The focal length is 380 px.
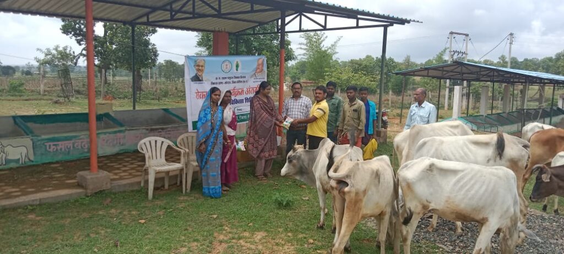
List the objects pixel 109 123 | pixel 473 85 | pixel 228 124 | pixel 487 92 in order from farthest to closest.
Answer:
pixel 473 85 → pixel 487 92 → pixel 109 123 → pixel 228 124

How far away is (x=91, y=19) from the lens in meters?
5.34

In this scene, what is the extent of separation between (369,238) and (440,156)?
1.30 meters

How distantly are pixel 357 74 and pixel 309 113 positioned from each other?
62.2ft

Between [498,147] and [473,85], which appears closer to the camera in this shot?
[498,147]

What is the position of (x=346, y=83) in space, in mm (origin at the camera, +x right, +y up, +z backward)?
(4219, 2836, -24828)

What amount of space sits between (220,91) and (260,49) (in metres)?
8.83

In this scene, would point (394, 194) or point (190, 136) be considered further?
point (190, 136)

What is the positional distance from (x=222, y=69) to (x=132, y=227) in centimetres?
364

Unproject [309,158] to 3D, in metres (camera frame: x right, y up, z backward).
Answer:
(0.36, -0.41, -4.91)

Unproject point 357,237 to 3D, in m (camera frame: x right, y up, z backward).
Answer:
(0.88, -1.29, -4.42)

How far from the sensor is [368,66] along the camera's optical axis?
2861cm

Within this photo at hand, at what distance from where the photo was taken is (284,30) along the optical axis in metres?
7.53

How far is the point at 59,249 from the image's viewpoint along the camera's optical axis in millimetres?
3820

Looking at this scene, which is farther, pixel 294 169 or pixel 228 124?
pixel 228 124

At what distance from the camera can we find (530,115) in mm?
15227

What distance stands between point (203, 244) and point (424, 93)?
382cm

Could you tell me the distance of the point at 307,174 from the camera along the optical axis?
4988 millimetres

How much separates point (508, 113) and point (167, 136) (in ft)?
43.4

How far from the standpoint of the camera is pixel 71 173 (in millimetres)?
6336

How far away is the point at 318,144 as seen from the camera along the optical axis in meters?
6.52

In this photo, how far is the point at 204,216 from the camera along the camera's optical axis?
4.90 metres

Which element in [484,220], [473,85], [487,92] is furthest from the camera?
[473,85]
